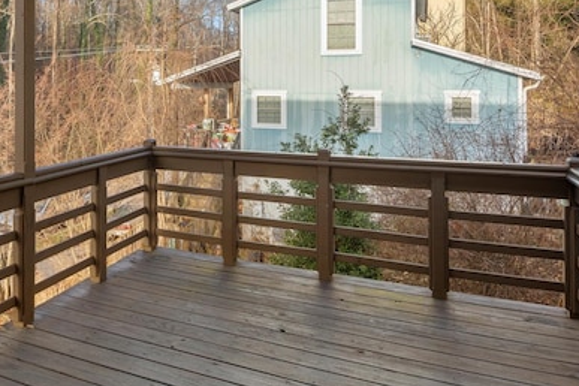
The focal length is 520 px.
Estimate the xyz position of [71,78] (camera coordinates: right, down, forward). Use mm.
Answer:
(-3498, -1833, 7925)

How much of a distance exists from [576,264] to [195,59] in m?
6.83

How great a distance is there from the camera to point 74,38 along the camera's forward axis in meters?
8.25

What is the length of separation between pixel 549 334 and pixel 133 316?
7.90 ft

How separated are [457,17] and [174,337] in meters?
6.44

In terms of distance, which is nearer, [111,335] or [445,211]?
[111,335]

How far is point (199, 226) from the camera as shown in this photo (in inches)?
305

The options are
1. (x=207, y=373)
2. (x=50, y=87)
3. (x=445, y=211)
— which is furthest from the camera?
(x=50, y=87)

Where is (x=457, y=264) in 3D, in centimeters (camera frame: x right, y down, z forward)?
(165, 70, 547)

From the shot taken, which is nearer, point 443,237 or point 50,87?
point 443,237

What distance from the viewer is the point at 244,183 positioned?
8129mm

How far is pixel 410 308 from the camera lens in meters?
3.44

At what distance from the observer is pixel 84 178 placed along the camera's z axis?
3.54 metres

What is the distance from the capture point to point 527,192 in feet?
11.4

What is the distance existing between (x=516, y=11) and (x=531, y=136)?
1.86m

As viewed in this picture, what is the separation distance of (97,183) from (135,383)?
171 cm

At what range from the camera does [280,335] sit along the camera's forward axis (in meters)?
2.97

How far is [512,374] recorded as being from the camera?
267cm

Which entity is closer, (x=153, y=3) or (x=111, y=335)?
(x=111, y=335)

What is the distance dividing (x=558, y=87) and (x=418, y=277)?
2.71m

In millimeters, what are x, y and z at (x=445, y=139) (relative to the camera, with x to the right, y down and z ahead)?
(1882, -661, 6652)

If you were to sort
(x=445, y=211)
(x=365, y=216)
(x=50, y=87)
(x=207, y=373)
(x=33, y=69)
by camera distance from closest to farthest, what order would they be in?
(x=207, y=373) → (x=33, y=69) → (x=445, y=211) → (x=365, y=216) → (x=50, y=87)

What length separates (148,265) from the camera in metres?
4.07
